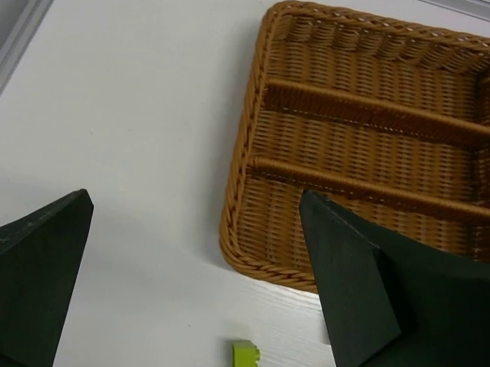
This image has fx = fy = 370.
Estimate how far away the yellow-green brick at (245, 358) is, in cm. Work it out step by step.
Physical size: about 2.6 cm
Edge pixels: (230, 359), (259, 358)
Size in pixels = sqrt((259 - 230)^2 + (359 - 358)^2) = 29 px
Distance from the camera = focal length * physical size / size in pixels = 370 * 2.6 / 29 = 33.2 cm
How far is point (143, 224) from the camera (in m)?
0.392
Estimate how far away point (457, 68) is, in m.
0.429
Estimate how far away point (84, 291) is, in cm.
37.2
